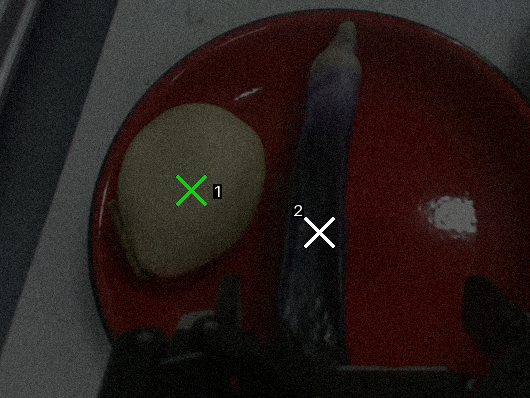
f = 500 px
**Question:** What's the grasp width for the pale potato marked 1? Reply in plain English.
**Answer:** The pale potato marked 1 has a width of 7.3 cm.

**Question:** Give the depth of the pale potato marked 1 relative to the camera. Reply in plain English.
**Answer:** The depth at the pale potato marked 1 is 24.0 cm.

